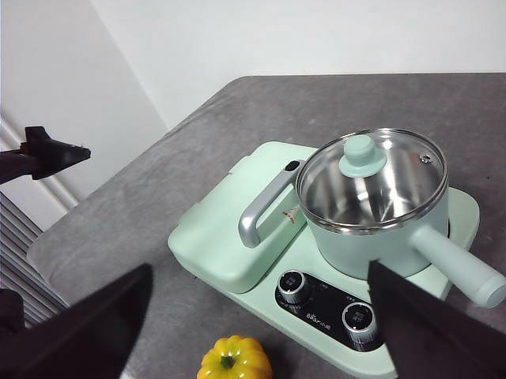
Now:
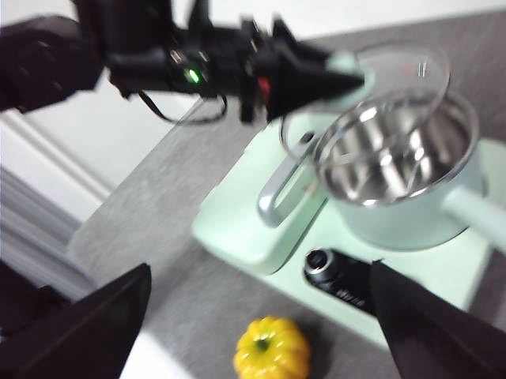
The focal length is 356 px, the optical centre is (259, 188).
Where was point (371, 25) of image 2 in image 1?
[357, 74]
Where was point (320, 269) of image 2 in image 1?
[293, 291]
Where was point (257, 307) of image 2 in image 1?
[224, 327]
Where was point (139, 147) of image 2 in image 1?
[116, 158]
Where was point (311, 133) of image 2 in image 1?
[297, 162]
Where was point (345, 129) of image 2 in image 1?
[331, 161]
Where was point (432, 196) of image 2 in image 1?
[401, 230]
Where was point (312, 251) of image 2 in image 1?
[287, 273]
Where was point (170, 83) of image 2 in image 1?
moved
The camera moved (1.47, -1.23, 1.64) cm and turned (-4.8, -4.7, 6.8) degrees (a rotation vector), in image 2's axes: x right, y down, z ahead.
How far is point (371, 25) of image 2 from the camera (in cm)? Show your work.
In image 1: (357, 74)
Lens distortion: small
With the camera's turn undone = (357, 74) rotated by (4.8, 4.7, -6.8) degrees = (376, 23)
Shift in x = 376 - 371 = 5 px, too small to triangulate
Depth ≈ 81.0 cm
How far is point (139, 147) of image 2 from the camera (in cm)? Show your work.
In image 1: (116, 158)
Lens distortion: small
With the camera's turn undone = (116, 158) rotated by (4.8, 4.7, -6.8) degrees = (144, 144)
Shift in x = 144 - 139 = 5 px, too small to triangulate
Depth ≈ 157.4 cm
